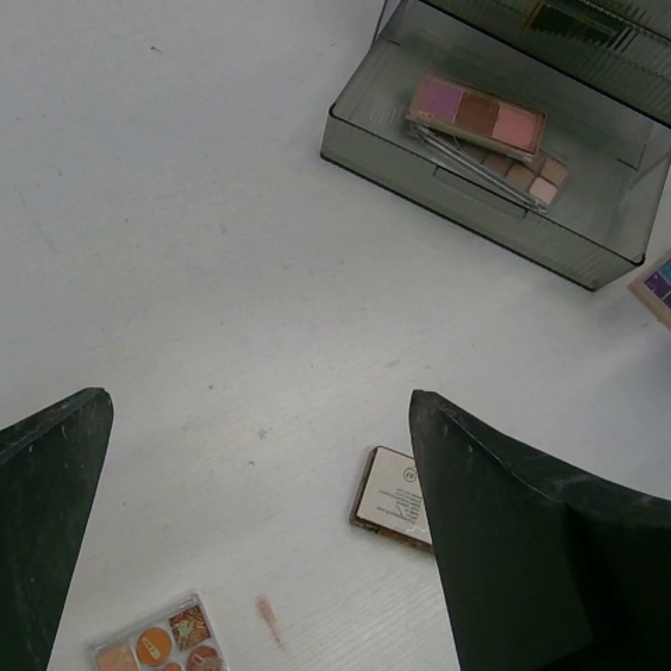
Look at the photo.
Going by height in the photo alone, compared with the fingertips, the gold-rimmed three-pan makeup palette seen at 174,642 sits lower.
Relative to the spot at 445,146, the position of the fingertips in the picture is lower.
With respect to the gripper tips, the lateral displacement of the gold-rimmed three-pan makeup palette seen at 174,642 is 0.052 m to the left.
